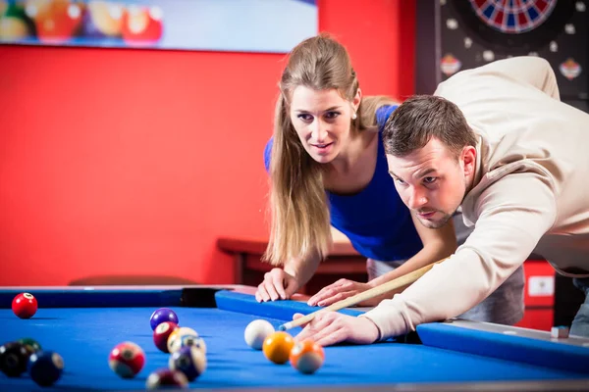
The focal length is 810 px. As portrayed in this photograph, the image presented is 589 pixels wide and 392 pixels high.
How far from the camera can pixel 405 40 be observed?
15.7ft

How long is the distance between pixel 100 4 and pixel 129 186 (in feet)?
3.26

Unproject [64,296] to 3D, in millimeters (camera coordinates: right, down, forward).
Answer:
(-761, 333, 2676)

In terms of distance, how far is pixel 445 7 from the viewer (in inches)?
181

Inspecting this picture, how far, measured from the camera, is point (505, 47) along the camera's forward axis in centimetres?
467

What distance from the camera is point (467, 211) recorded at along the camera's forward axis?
6.79ft

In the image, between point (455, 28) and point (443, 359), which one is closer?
point (443, 359)

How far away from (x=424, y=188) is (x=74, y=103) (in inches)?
115

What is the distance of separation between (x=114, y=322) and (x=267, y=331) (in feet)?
2.18

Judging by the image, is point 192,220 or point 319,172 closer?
point 319,172

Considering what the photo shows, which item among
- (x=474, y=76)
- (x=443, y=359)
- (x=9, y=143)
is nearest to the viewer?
(x=443, y=359)

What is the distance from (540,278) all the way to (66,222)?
2.63 meters

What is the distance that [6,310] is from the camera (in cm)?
258

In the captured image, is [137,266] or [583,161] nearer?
[583,161]

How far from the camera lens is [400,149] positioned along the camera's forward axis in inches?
76.1

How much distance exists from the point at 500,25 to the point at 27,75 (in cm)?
266

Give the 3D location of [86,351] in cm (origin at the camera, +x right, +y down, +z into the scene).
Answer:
(-43, 33, 169)

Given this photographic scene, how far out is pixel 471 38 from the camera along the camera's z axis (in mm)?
4641

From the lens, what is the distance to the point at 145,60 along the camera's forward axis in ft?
14.6

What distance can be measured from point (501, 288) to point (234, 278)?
192 centimetres

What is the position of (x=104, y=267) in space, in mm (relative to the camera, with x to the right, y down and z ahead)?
(-1029, 386, 4383)

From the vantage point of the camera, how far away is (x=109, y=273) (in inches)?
171

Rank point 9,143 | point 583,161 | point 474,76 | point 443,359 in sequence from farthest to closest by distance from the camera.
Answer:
point 9,143
point 474,76
point 583,161
point 443,359
